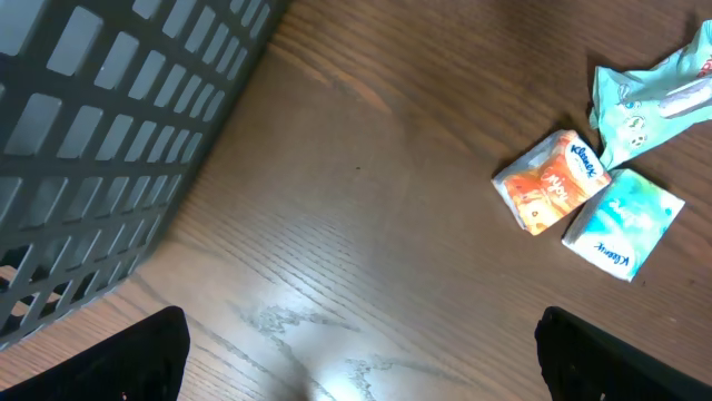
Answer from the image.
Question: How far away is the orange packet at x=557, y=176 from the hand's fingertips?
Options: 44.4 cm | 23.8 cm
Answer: 23.8 cm

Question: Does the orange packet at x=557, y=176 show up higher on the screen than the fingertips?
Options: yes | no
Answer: yes

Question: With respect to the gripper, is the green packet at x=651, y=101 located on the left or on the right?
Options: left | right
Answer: right

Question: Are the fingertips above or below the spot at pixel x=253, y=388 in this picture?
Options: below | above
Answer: above

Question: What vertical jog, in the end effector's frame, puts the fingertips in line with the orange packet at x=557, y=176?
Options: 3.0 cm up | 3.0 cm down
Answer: 3.0 cm down

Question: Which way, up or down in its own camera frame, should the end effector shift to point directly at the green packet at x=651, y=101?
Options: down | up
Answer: up

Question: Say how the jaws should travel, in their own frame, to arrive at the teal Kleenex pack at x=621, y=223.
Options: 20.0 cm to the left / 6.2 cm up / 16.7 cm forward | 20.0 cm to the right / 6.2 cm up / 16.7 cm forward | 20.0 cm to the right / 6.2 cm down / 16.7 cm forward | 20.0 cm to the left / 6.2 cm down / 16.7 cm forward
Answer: 20.0 cm to the right / 6.2 cm down / 16.7 cm forward

